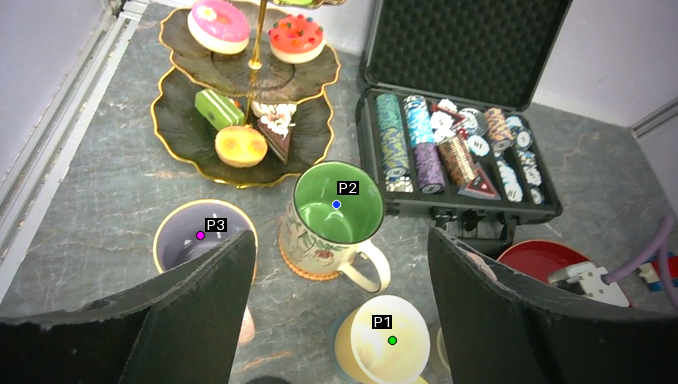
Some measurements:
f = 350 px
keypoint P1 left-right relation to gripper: right
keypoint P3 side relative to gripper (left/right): left
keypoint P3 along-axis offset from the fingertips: 4.4in
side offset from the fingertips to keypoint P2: 0.3in to the left
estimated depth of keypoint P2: 18.0in
